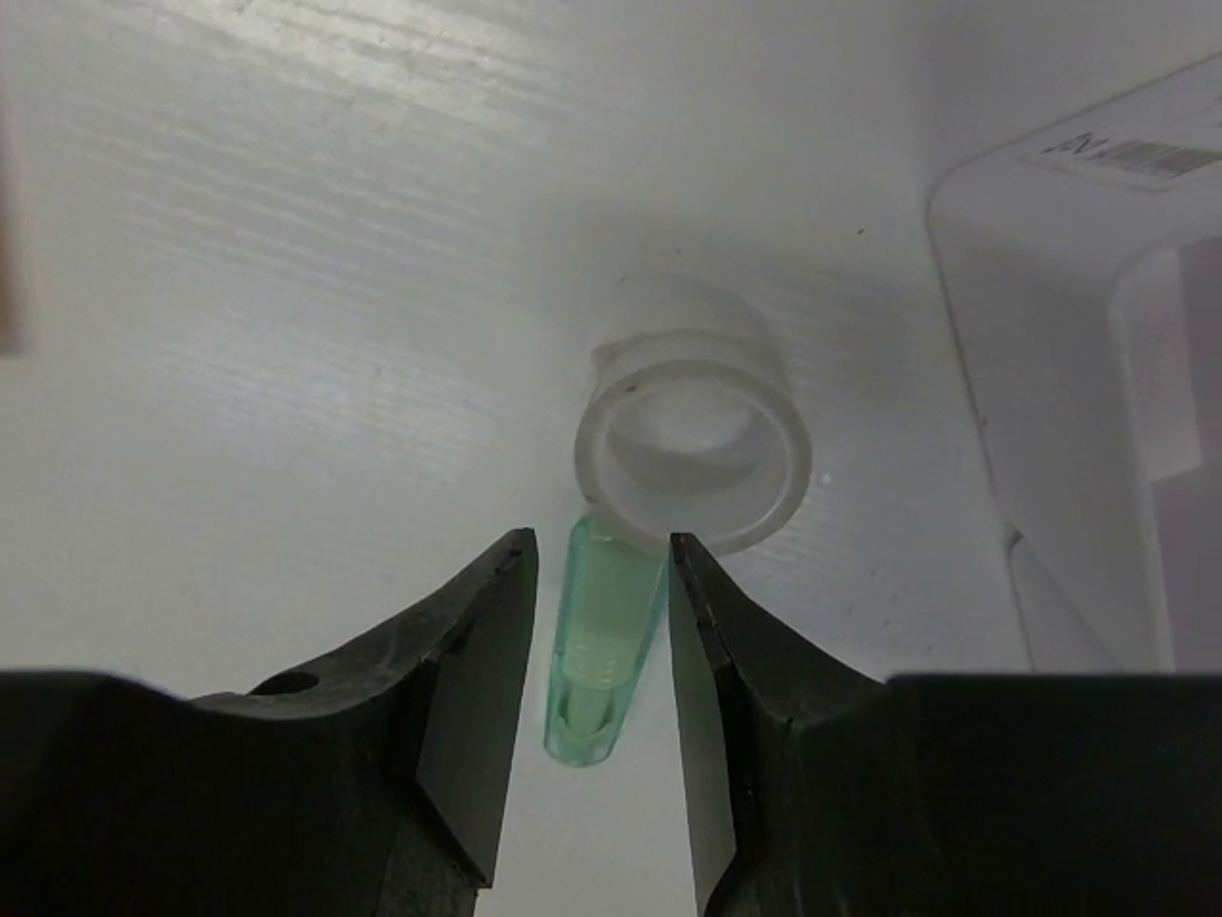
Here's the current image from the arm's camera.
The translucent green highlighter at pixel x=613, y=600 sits 19 cm from the camera.
